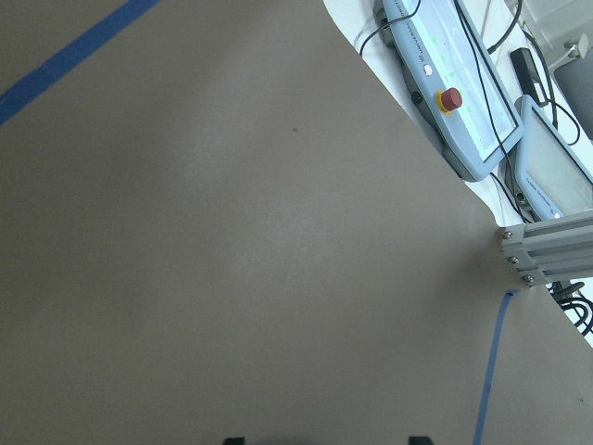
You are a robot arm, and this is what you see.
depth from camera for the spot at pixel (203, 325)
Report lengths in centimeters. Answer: I'd estimate 23.4 cm.
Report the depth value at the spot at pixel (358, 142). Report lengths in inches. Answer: Its depth is about 13.7 in.
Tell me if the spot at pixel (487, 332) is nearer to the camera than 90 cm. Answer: Yes
